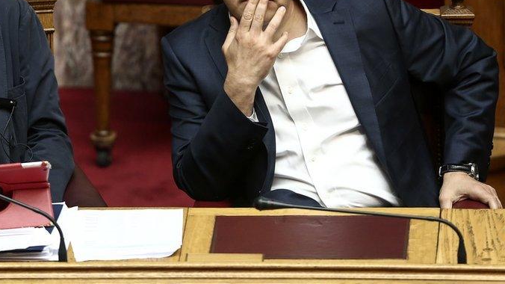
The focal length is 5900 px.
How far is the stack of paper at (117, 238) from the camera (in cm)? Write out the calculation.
Opposite edges: (65, 235), (183, 232)
Physical size parallel to the image plane ≈ 22.1 cm
Apparent size = √((183 − 65)² + (235 − 232)²) = 118 px
Depth = focal length × physical size / apparent size = 5900 × 22.1 / 118 = 1105.0 cm
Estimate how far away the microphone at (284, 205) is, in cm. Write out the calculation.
Opposite edges: (256, 201), (467, 260)
Physical size parallel to the image plane ≈ 41.0 cm
Apparent size = √((467 − 256)² + (260 − 201)²) = 219 px
Depth = focal length × physical size / apparent size = 5900 × 41.0 / 219 = 1104.6 cm
